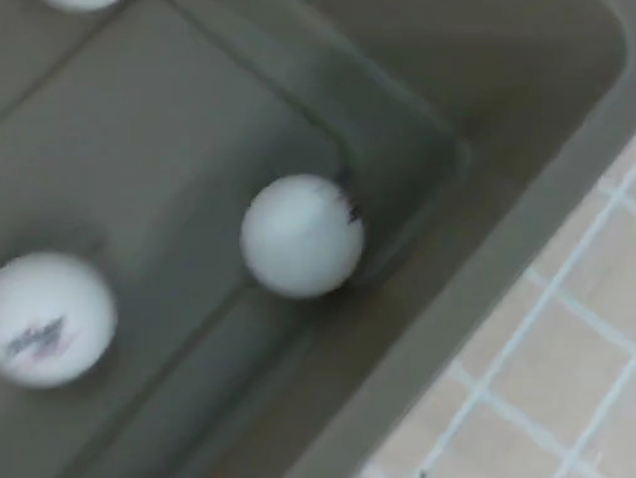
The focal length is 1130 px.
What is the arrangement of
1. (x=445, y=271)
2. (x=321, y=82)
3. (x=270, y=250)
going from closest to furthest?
(x=445, y=271) < (x=270, y=250) < (x=321, y=82)

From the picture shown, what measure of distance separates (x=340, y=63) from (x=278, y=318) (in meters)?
0.101

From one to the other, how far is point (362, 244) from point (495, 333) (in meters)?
0.062

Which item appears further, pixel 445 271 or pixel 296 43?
pixel 296 43

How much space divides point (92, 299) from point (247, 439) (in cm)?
6.8

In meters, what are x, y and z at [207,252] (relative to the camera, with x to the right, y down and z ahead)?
(-0.038, 0.005, 0.396)

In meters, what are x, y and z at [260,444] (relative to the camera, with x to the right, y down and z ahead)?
(-0.019, 0.066, 0.361)

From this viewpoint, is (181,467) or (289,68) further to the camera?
(289,68)

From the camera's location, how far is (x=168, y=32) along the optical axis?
0.422 metres

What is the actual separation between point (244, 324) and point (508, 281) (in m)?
0.116

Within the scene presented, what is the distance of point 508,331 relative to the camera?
40.4 centimetres

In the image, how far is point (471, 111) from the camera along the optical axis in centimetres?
40.7

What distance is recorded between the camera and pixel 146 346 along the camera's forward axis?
0.381m

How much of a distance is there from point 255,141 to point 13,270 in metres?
0.102

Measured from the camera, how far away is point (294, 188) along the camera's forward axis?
0.370 m

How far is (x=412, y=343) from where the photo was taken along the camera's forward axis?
11.65 inches

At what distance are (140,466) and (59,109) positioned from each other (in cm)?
12.9

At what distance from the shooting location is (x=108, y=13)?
42.2 cm

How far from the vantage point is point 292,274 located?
369mm

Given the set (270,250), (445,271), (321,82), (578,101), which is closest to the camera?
(445,271)

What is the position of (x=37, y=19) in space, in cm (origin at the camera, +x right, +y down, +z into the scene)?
(-9.9, -7.7, 41.0)

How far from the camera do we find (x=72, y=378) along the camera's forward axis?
37.4 centimetres

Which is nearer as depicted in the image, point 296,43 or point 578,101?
point 578,101
